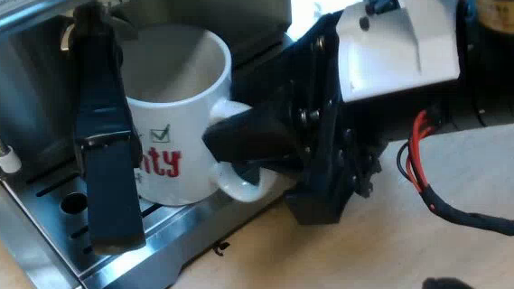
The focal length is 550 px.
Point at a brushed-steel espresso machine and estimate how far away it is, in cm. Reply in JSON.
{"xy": [27, 40], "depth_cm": 34.3}
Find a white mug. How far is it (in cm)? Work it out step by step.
Pixel: (175, 69)
Endpoints: (186, 25), (209, 195)
Apparent span = sqrt((209 - 186)**2 + (195 - 25)**2) = 172 px
True span ~ 11.1 cm
Depth = focal length * true span / apparent span = 550 * 11.1 / 172 = 35.5 cm
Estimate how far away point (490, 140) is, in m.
0.497
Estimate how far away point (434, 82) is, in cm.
22.9
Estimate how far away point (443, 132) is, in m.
0.249
